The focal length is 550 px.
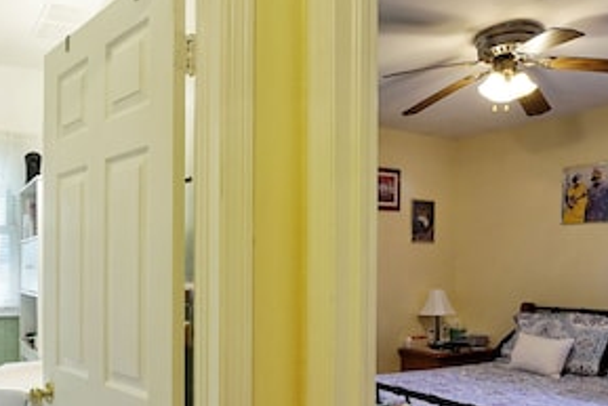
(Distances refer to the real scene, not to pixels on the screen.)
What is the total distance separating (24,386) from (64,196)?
900mm

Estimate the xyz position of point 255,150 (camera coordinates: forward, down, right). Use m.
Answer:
(1.16, -0.10, -0.11)

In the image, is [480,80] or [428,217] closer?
[480,80]

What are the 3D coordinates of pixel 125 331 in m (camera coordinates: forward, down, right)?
(1.30, 0.32, -0.45)

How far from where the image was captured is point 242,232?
1118mm

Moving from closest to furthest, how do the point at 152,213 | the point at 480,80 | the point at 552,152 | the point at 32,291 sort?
the point at 152,213 → the point at 32,291 → the point at 480,80 → the point at 552,152

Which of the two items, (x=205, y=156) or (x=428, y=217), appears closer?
(x=205, y=156)

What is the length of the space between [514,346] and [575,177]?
4.40 ft

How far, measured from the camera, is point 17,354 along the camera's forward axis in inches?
114

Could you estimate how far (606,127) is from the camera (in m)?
4.33

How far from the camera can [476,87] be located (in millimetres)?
3667

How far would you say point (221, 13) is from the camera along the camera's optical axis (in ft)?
3.79

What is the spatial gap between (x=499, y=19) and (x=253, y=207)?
213 cm

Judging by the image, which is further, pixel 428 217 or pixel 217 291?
pixel 428 217

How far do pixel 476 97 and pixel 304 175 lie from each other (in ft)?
10.1

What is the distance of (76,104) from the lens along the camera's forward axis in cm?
159

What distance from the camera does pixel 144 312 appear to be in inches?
49.7

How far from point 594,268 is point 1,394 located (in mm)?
3978

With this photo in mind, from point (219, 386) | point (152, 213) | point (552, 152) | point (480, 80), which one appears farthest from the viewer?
point (552, 152)

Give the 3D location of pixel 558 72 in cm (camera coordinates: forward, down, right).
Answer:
(362, -73, 145)

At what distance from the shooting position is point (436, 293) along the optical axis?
4.73 metres

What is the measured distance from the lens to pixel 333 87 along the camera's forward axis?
3.85 ft

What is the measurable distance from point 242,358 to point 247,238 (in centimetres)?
25
